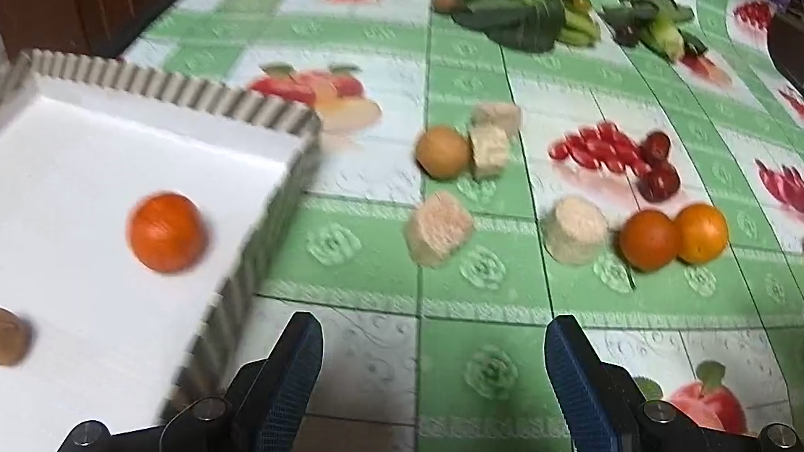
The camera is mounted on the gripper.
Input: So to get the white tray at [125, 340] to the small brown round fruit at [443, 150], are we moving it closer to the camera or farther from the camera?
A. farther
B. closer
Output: A
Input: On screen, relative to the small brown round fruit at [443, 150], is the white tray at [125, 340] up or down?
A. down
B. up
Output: A
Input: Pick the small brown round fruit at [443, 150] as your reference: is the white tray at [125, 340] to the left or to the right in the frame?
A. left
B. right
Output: A
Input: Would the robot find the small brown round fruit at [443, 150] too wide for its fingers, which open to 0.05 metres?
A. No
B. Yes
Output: A
